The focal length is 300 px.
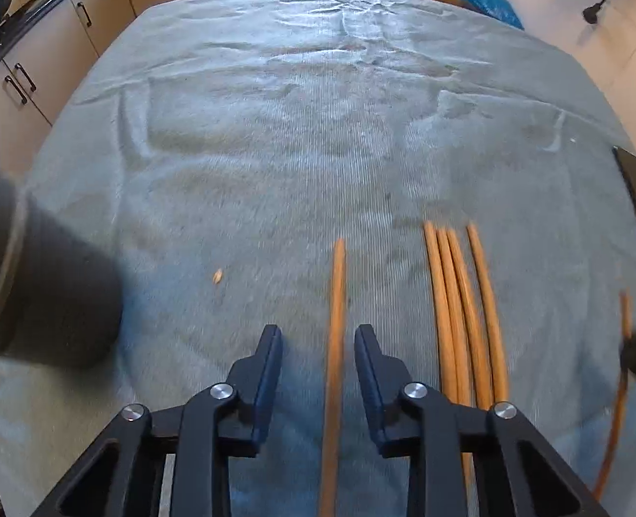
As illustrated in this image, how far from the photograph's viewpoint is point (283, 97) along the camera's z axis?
0.629 feet

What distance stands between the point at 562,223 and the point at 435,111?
0.128m

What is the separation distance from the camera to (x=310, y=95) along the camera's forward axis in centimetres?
19.3

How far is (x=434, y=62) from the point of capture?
217mm

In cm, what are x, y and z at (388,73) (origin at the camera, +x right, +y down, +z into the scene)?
(5.7, -15.0, 20.6)

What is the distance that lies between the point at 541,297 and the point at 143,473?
0.208 meters

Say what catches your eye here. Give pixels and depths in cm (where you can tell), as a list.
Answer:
- grey utensil cup (53,281)
- blue-grey cloth (321,123): 18.3 cm

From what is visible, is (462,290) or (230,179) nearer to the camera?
(462,290)

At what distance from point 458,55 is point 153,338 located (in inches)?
13.56

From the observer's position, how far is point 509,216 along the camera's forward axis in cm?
16.5

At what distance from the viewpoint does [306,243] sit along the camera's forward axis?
15.4 centimetres

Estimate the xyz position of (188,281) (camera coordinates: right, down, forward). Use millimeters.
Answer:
(-67, 12, 145)

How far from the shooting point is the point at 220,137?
17.8cm

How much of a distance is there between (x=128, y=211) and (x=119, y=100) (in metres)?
0.130

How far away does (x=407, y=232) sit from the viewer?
0.158 meters

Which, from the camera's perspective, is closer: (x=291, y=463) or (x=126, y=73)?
(x=291, y=463)

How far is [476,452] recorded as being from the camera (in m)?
0.060

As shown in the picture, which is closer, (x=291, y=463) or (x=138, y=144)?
(x=291, y=463)
